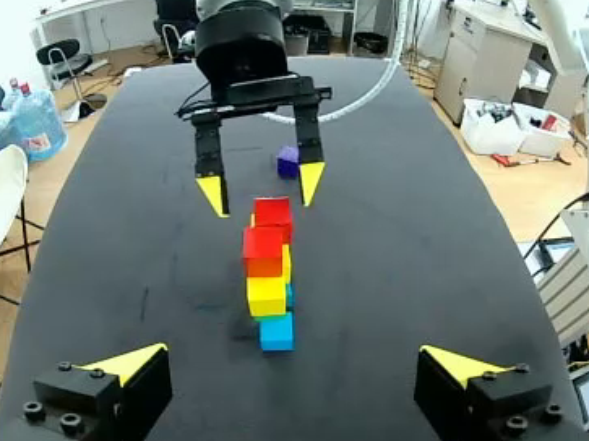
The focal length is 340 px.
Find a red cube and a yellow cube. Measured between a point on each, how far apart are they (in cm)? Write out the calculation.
Red cube: at (263, 242), depth ≈ 27.0 cm
Yellow cube: at (266, 292), depth ≈ 27.4 cm
Gap in the image plane ≈ 4.1 cm
Depth gap = 27.4 − 27.0 = 0.4 cm
Distance = √(gap in the image plane² + depth gap²) = √(4.1² + 0.4²) = 4.1 cm
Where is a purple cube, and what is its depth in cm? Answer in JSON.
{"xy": [288, 154], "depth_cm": 47.4}
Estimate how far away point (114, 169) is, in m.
0.497
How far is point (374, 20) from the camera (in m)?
2.617
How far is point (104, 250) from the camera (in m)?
0.397
